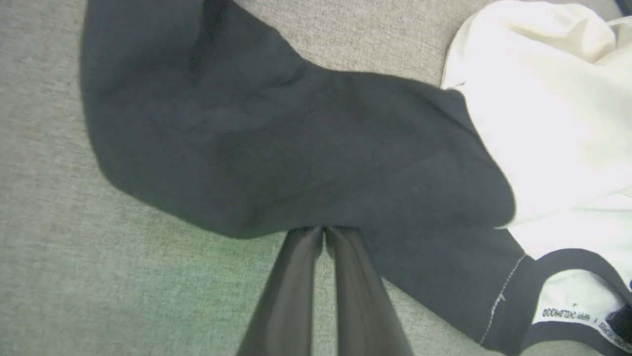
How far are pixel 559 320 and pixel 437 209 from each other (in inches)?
4.78

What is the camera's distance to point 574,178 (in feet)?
0.479

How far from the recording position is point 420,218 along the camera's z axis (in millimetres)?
124

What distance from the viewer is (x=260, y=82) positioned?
0.119 m

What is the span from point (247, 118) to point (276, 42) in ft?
0.133

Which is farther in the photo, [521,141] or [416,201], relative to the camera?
[521,141]

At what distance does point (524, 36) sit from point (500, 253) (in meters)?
0.137

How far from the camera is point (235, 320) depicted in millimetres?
108

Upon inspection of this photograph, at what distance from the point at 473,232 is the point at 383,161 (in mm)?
71

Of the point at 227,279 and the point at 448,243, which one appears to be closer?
the point at 227,279

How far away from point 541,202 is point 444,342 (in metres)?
0.102

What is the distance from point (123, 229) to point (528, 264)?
8.62 inches

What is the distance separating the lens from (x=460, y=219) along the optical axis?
132mm

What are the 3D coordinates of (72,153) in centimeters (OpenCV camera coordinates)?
(-9.9, -0.6, 9.6)

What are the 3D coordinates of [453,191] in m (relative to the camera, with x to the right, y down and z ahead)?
(0.074, 0.012, 0.126)

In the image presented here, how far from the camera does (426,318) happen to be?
0.435ft

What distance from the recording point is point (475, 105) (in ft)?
0.462

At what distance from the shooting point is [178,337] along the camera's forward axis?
0.102 meters

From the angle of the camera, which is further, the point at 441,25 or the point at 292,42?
the point at 441,25

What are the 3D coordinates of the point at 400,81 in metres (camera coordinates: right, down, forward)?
(0.047, -0.047, 0.131)

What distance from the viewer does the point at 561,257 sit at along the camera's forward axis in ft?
0.475
